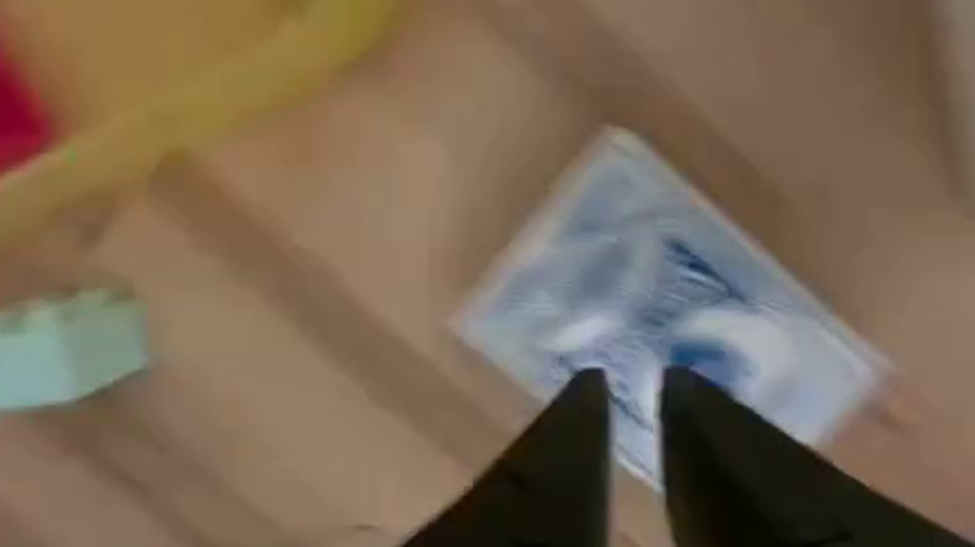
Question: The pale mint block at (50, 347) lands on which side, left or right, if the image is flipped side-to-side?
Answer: Right.

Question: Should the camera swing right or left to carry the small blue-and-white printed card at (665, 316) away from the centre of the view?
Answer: Left.

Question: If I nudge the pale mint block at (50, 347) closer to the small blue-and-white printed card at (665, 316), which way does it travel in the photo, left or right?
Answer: Right.

